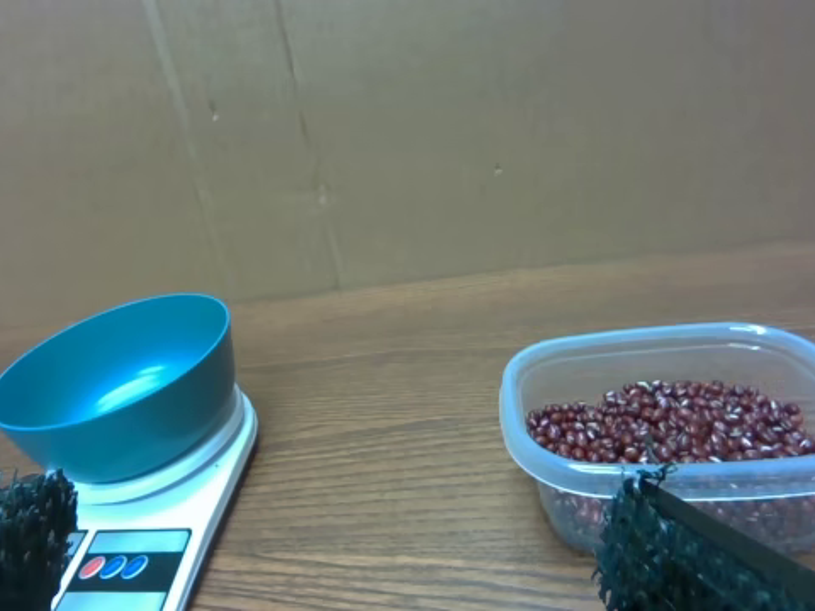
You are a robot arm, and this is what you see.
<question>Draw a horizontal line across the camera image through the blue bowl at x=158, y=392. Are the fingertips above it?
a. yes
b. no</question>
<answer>b. no</answer>
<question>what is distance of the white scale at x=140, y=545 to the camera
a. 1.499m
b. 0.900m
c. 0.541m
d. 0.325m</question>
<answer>d. 0.325m</answer>
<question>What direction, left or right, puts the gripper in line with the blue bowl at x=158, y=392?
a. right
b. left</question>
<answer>b. left</answer>
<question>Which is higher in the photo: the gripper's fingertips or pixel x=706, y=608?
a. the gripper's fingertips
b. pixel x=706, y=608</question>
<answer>a. the gripper's fingertips</answer>
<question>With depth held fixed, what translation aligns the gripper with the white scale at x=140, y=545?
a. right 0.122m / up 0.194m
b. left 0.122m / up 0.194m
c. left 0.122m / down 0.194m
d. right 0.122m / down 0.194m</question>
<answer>c. left 0.122m / down 0.194m</answer>
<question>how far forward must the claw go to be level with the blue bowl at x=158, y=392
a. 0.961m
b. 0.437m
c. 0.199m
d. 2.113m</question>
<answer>c. 0.199m</answer>
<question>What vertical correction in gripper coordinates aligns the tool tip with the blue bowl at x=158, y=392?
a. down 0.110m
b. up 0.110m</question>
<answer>a. down 0.110m</answer>
